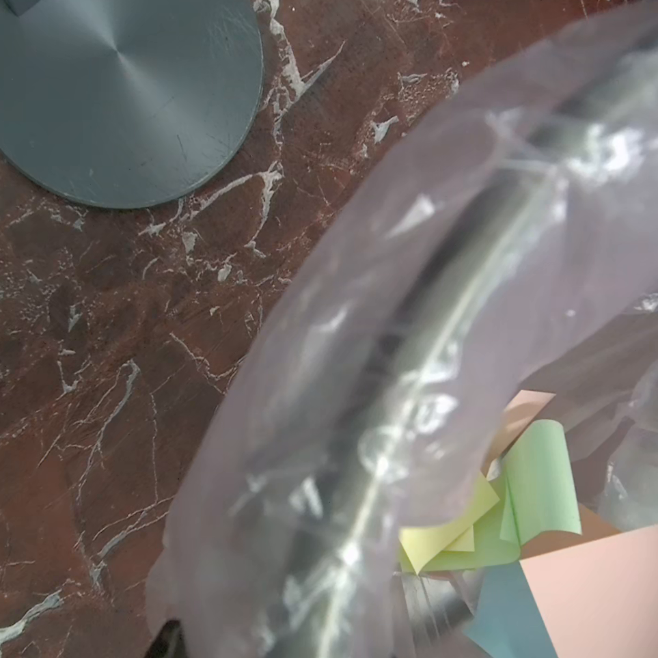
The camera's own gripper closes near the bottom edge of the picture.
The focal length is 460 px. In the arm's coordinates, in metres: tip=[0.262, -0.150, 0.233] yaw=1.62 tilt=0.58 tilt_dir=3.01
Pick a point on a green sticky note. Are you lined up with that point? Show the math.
Green sticky note: at (537, 462)
Going straight down, the gripper lands at: (227, 488)
Error right in the picture ≈ 0.153 m
Error up in the picture ≈ 0.021 m
Picture right, in the arm's axes = (cos(yaw), sin(yaw)) = (cos(1.62), sin(1.62)) = (-0.049, 0.999)
Picture up, in the arm's axes = (-sin(yaw), cos(yaw)) = (-0.999, -0.049)
Move = error right · picture right + error up · picture up = 0.153 · (-0.049, 0.999) + 0.021 · (-0.999, -0.049) = (-0.028, 0.152) m
Target = tip + move = (0.262, -0.150) + (-0.028, 0.152) = (0.234, 0.002) m
Length of the move = √((-0.028)² + 0.152²) = 0.155 m
Lined up (within 0.02 m)? 0.155 ≥ 0.02, so no
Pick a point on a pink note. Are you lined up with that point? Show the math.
Pink note: at (642, 596)
Going straight down, the gripper lands at: (227, 488)
Error right in the picture ≈ 0.162 m
Error up in the picture ≈ -0.025 m
Picture right, in the arm's axes = (cos(yaw), sin(yaw)) = (cos(1.62), sin(1.62)) = (-0.049, 0.999)
Picture up, in the arm's axes = (-sin(yaw), cos(yaw)) = (-0.999, -0.049)
Move = error right · picture right + error up · picture up = 0.162 · (-0.049, 0.999) + (-0.025) · (-0.999, -0.049) = (0.017, 0.163) m
Target = tip + move = (0.262, -0.150) + (0.017, 0.163) = (0.279, 0.013) m
Length of the move = √(0.017² + 0.163²) = 0.164 m
Lined up (within 0.02 m)? 0.164 ≥ 0.02, so no
